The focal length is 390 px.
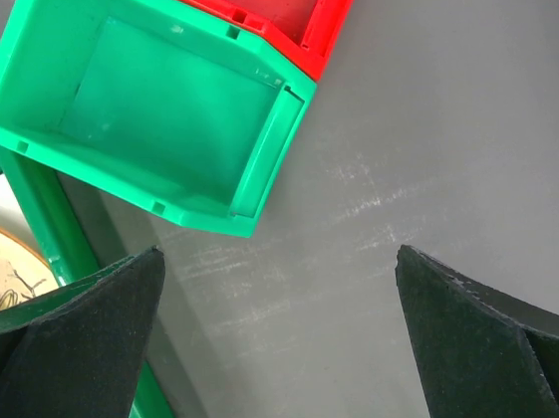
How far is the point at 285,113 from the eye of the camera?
0.265m

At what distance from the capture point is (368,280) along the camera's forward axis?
31.6 cm

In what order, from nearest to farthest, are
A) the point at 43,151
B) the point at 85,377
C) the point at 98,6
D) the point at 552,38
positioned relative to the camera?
1. the point at 85,377
2. the point at 43,151
3. the point at 98,6
4. the point at 552,38

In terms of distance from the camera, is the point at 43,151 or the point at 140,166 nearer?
the point at 43,151

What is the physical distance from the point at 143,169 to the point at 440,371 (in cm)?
26.2

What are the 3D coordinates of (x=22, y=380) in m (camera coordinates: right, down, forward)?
(-0.046, 0.030, 0.070)

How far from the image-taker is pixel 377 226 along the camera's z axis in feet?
1.023

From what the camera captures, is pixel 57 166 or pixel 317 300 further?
pixel 317 300

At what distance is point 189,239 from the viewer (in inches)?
12.44

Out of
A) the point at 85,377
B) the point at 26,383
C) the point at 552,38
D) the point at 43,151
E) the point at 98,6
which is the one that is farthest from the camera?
the point at 552,38

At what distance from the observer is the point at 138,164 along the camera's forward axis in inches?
12.15

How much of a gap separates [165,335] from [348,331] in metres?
0.150

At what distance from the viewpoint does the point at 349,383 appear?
0.323m

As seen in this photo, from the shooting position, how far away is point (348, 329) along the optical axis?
1.048ft

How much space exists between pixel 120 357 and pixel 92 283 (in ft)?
0.080

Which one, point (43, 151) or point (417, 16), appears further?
point (417, 16)

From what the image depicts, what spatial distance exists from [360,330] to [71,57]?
302 mm

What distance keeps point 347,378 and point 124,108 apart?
28.2cm

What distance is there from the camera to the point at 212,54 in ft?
0.903

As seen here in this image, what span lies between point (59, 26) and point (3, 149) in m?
0.087

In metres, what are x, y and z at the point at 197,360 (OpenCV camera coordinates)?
(-0.067, 0.125, 0.325)

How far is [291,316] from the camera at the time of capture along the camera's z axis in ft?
1.049

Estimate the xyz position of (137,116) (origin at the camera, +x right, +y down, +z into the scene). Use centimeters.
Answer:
(-11.1, -7.2, 30.5)
